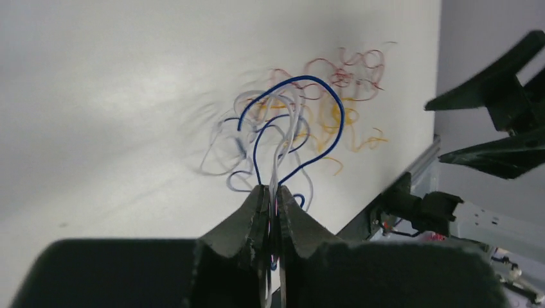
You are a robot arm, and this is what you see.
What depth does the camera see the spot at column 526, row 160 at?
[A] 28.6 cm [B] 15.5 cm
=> A
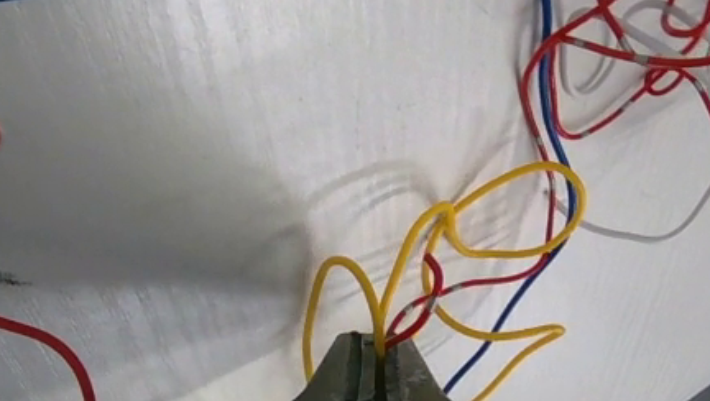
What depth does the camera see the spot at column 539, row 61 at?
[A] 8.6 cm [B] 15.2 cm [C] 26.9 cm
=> B
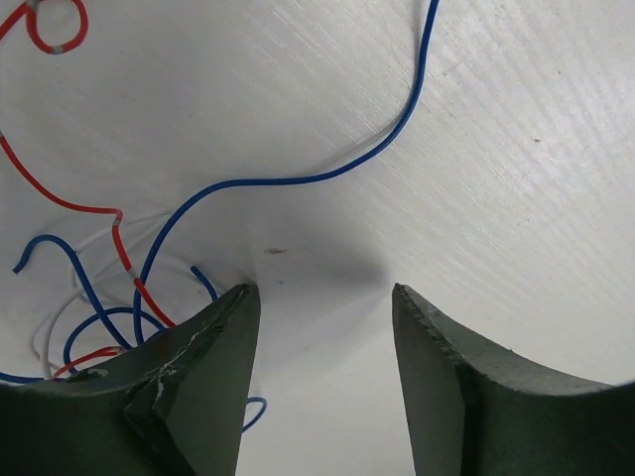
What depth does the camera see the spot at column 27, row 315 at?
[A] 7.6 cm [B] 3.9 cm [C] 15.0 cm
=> C
